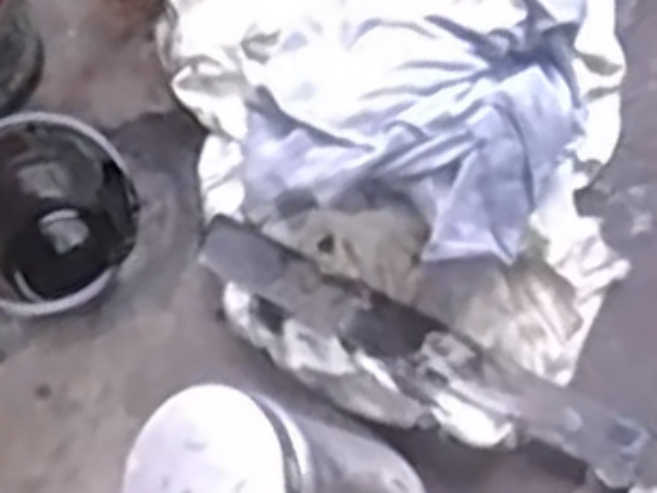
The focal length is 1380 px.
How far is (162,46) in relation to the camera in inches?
24.11

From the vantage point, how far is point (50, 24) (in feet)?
2.063

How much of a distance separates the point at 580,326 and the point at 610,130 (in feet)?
0.307

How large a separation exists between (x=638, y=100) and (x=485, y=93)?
132 millimetres

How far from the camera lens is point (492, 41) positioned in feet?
1.793

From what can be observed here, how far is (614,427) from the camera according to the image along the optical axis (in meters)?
0.601

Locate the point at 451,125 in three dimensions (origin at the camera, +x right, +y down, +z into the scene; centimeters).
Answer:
(4.6, -4.6, 53.4)

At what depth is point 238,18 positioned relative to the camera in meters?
0.596

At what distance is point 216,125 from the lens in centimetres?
60.2

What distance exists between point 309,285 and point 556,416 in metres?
0.120

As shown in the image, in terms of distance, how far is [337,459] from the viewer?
0.497 metres

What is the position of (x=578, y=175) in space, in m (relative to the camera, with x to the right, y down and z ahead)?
(0.110, -0.031, 0.627)

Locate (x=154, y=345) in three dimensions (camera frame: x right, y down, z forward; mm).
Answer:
(-77, 44, 600)

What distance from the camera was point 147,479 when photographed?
1.623ft

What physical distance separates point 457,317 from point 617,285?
85 millimetres

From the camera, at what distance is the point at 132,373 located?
1.959ft

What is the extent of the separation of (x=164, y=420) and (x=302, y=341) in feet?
0.333
